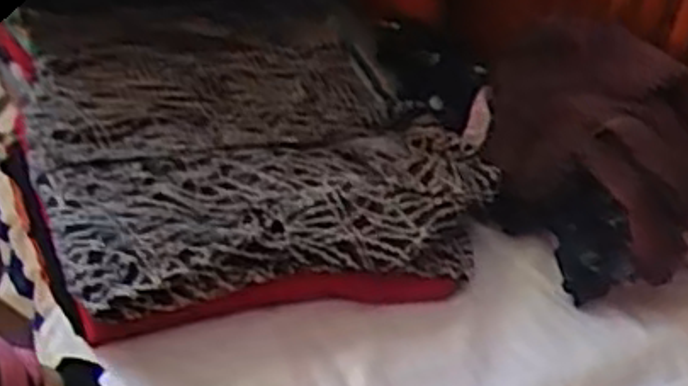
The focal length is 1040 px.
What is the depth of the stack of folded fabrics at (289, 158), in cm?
88.2
